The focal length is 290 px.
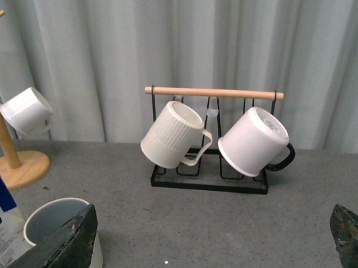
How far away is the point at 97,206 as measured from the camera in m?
0.511

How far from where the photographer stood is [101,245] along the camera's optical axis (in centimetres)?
43.2

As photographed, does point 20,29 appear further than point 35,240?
Yes

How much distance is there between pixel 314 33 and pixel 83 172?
21.92 inches

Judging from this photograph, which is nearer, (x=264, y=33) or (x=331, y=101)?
(x=264, y=33)

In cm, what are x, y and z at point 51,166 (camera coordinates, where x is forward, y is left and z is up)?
(62.6, 28.1, -7.1)

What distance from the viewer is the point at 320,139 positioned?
0.676 m

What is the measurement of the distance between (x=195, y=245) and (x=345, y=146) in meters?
0.478

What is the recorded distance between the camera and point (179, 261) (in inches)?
15.85

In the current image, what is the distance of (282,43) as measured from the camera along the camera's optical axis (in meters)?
0.595

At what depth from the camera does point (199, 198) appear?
523 mm

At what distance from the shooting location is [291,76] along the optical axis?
640mm

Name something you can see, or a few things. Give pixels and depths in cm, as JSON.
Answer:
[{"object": "cup", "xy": [45, 219], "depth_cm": 36.5}]

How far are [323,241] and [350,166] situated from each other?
0.833ft

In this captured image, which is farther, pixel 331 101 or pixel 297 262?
pixel 331 101

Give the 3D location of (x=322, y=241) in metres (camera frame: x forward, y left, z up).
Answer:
(0.428, -0.224, -0.168)

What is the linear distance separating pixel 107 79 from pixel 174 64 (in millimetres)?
152

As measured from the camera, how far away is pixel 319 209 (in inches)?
19.30
